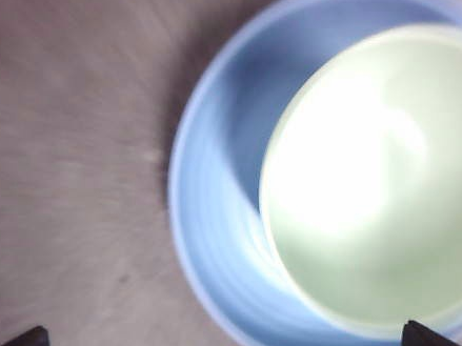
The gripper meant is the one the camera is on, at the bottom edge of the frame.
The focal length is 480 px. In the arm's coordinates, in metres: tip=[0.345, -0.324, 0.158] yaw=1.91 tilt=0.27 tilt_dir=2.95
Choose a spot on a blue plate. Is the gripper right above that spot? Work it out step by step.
Blue plate: at (239, 98)
Going straight down, the gripper lands at: (196, 249)
Offset right in the picture ≈ 0.023 m
Offset up in the picture ≈ 0.077 m
Picture right, in the arm's axes = (cos(yaw), sin(yaw)) = (cos(1.91), sin(1.91)) = (-0.333, 0.943)
Picture up, in the arm's axes = (-sin(yaw), cos(yaw)) = (-0.943, -0.333)
Move = offset right · picture right + offset up · picture up = 0.023 · (-0.333, 0.943) + 0.077 · (-0.943, -0.333) = (-0.080, -0.004) m
Goal = tip + move = (0.345, -0.324) + (-0.080, -0.004) = (0.265, -0.328) m
Length of the move = √((-0.080)² + (-0.004)²) = 0.080 m
Lined up (within 0.02 m)? 0.080 ≥ 0.02, so no
